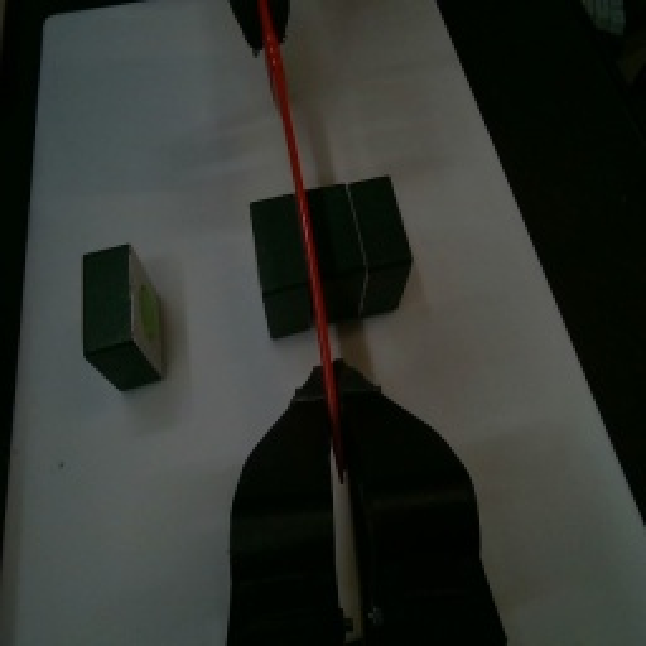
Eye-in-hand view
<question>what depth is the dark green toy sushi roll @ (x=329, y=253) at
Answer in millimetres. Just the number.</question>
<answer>145</answer>
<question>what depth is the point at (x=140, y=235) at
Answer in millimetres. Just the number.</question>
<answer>187</answer>
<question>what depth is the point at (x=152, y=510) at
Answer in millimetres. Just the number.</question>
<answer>152</answer>
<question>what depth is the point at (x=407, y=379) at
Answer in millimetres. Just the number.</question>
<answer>167</answer>
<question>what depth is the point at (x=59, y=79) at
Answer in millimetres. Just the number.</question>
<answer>215</answer>
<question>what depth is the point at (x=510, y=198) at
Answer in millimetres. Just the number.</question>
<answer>195</answer>
